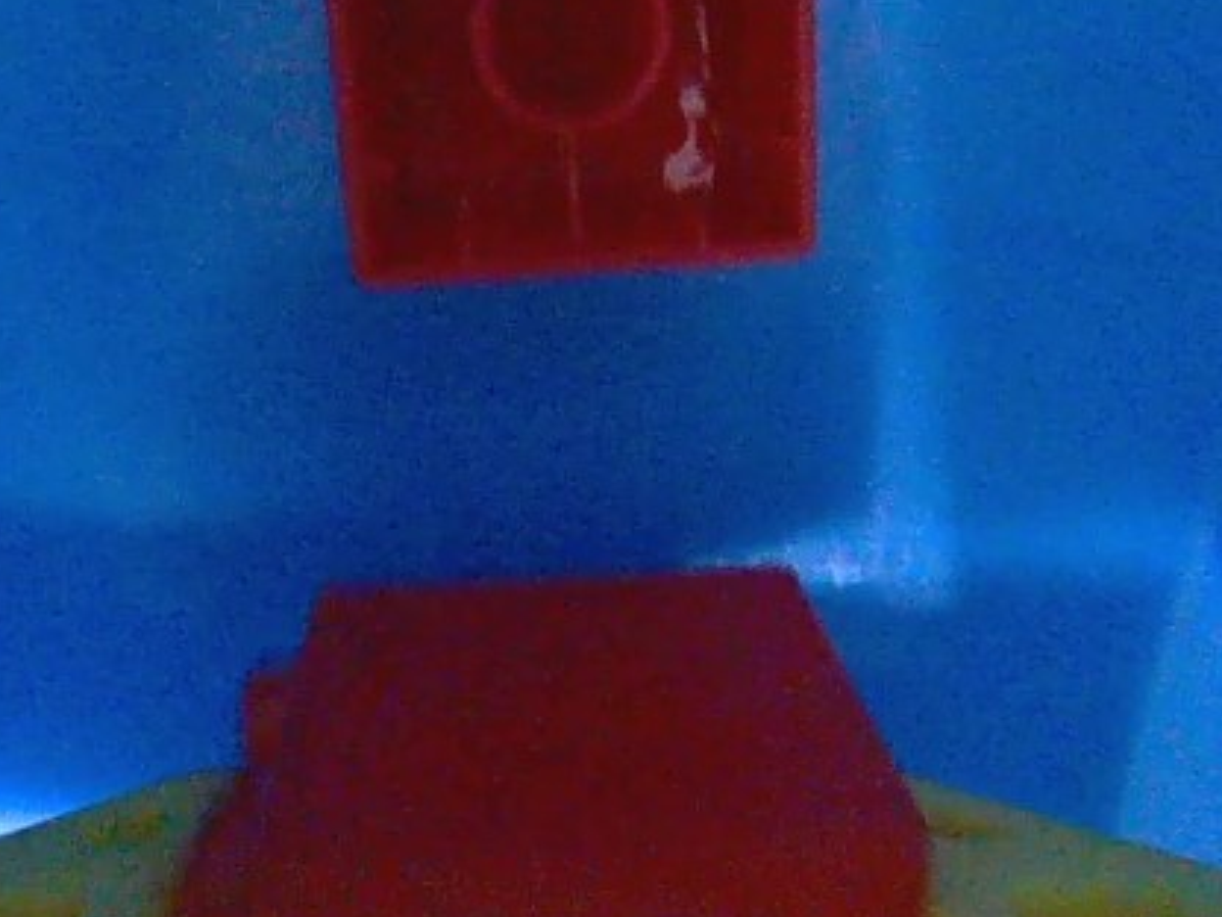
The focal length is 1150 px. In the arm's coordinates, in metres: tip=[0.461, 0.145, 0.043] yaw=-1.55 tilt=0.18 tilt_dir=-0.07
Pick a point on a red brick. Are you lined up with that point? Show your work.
Red brick: pixel (562, 859)
Going straight down, the gripper lands at: (532, 679)
Error right in the picture ≈ 0.000 m
Error up in the picture ≈ 0.015 m (measured in the arm's xy plane; from this camera angle, the point appears below the landing spot)
Picture right, in the arm's axes = (cos(yaw), sin(yaw)) = (cos(-1.55), sin(-1.55)) = (0.021, -1.000)
Picture up, in the arm's axes = (-sin(yaw), cos(yaw)) = (1.000, 0.021)
Move = error right × picture right + error up × picture up = 0.000 × (0.021, -1.000) + 0.015 × (1.000, 0.021) = (0.015, 0.000) m
Target = tip + move = (0.461, 0.145) + (0.015, 0.000) = (0.476, 0.145) m
Length of the move = √(0.015² + 0.000²) = 0.015 m
Lined up (within 0.02 m)? 0.015 < 0.02, so yes
